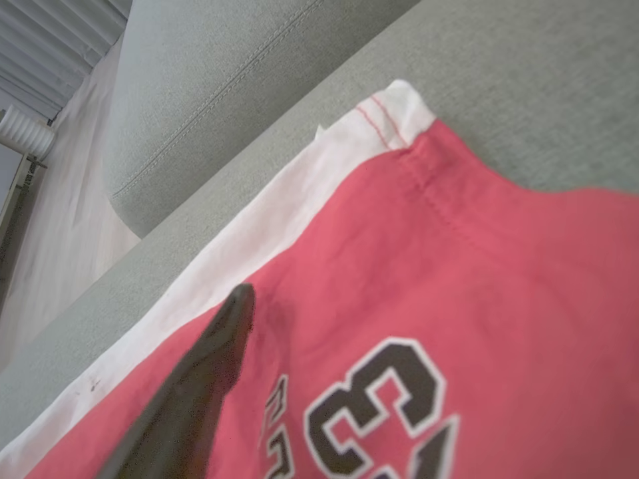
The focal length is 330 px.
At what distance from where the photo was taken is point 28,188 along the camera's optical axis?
2.430 m

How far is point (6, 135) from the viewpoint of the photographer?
2524mm

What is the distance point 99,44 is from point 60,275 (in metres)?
2.604

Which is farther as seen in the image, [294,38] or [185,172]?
[185,172]

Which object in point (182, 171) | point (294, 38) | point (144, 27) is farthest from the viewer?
point (144, 27)

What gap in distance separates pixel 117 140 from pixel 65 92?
373.2 centimetres

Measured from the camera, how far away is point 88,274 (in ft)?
3.941

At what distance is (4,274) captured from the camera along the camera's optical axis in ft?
6.560

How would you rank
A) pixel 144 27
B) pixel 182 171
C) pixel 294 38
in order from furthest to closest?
1. pixel 144 27
2. pixel 182 171
3. pixel 294 38

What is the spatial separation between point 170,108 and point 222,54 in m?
0.082

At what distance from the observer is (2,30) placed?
104.26 inches

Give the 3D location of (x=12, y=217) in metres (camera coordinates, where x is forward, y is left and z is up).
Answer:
(2.155, 2.108, 0.153)

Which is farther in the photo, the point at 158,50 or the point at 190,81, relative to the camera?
the point at 158,50

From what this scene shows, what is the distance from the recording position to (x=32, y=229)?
200.6 centimetres

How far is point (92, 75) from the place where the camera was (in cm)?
288.7

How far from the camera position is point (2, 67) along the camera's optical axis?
283.0cm

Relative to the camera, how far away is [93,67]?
10.038ft

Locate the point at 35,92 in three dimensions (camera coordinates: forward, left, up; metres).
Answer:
(3.049, 2.683, 1.399)

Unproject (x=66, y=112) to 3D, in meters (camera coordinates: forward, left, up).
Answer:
(2.961, 2.305, 1.157)

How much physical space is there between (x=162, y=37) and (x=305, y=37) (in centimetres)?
20.1

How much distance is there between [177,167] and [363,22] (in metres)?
0.248

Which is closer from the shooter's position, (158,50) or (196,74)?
(196,74)

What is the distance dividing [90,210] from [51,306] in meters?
0.450
